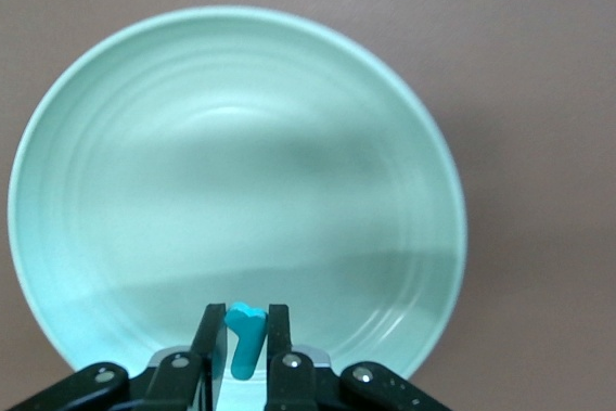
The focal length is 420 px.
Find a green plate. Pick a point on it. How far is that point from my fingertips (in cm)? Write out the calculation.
Where the fingertips would meet: pixel (246, 329), depth ≈ 16.4 cm
Green plate: pixel (227, 154), depth ≈ 19.3 cm
Forward = object depth - fingertip depth = 19.3 - 16.4 = 2.9 cm
Right of the fingertips ≈ -1.0 cm
Down from the fingertips ≈ -7.0 cm
Straight-line distance = √(forward² + right² + down²) = √(2.9² + (-1.0)² + (-7.0)²) = 7.6 cm
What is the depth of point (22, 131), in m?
0.20
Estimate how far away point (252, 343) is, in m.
0.15
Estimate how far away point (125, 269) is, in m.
0.21
